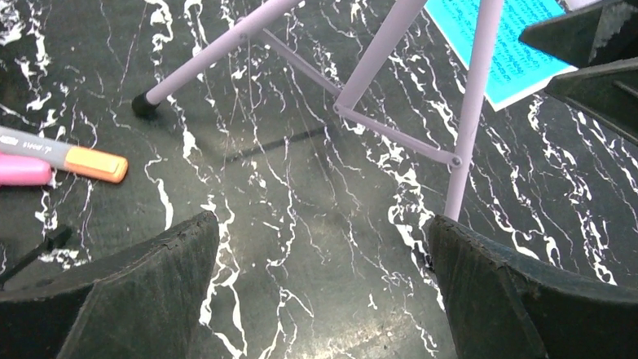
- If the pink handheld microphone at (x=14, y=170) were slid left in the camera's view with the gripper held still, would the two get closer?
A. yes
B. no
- B.
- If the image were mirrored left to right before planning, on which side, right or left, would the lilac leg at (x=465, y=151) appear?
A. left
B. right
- A.
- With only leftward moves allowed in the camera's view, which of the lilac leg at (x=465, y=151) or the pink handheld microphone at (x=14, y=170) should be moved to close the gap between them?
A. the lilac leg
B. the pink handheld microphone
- A.
